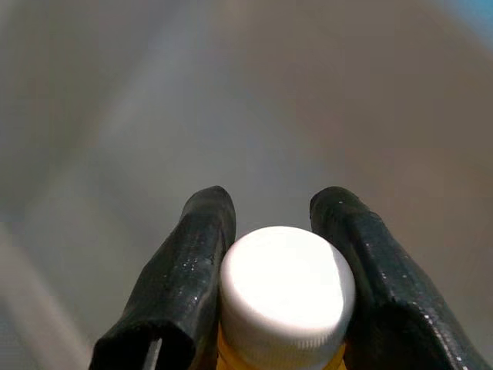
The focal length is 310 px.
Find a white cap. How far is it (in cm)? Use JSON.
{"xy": [286, 297], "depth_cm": 6.1}
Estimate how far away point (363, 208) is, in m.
0.08
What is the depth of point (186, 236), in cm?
6.6
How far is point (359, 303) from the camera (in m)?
0.06
